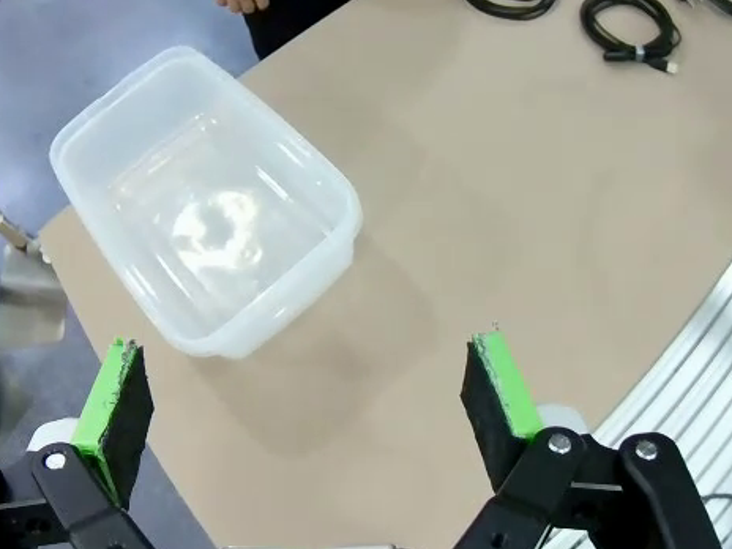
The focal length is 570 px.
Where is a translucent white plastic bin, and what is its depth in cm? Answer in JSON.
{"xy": [223, 220], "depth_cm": 63.9}
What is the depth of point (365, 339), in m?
0.55
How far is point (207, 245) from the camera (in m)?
0.62
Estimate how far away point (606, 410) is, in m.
0.46
